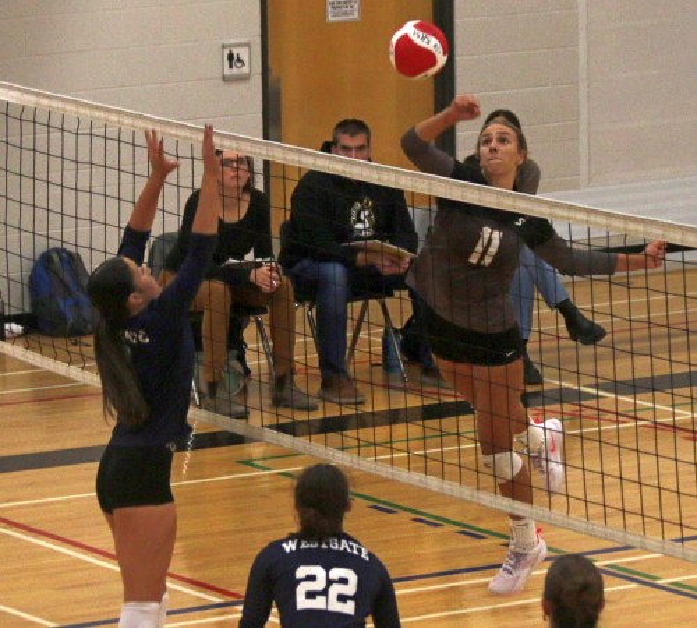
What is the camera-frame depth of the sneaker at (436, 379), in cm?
1898.5
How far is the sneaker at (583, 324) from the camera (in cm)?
1930.6
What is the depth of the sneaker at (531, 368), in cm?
1866.5
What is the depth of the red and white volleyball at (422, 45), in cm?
1437.0
